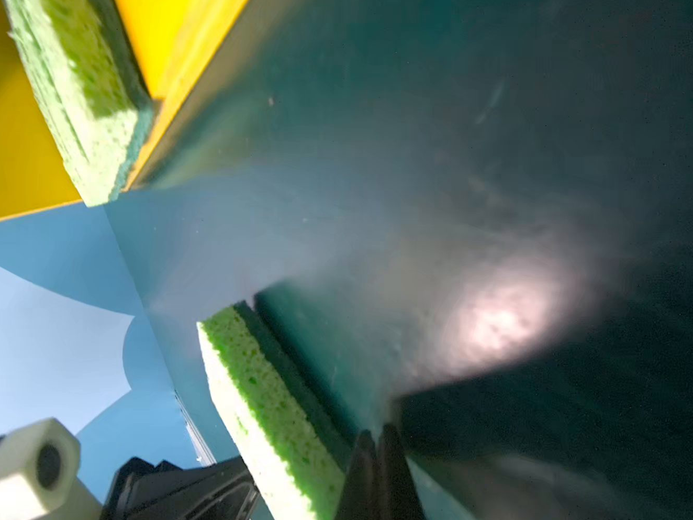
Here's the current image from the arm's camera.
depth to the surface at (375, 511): 68 mm.
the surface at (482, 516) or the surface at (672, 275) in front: The surface at (672, 275).
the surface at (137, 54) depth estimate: 123 mm.
